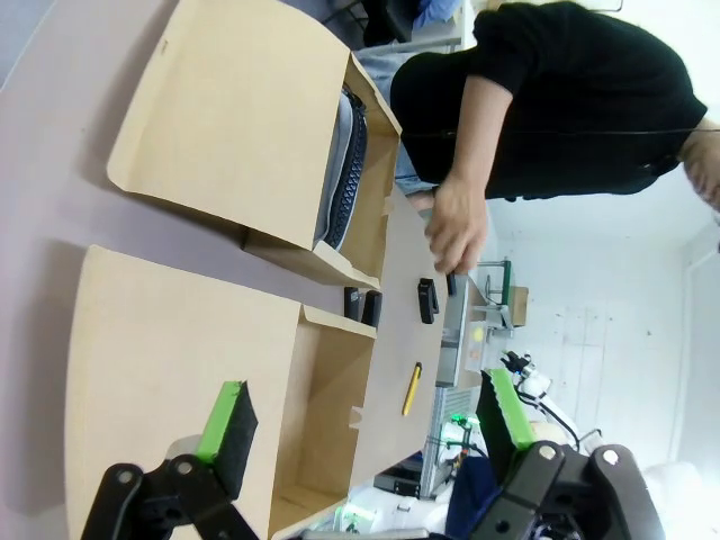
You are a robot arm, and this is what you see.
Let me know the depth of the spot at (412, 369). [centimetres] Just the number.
96.1
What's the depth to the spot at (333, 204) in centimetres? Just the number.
42.4
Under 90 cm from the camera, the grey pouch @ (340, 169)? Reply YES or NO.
YES.
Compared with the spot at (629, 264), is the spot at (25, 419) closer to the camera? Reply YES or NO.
YES.
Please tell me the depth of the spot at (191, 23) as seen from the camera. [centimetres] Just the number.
29.5
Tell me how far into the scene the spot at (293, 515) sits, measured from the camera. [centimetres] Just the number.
39.8
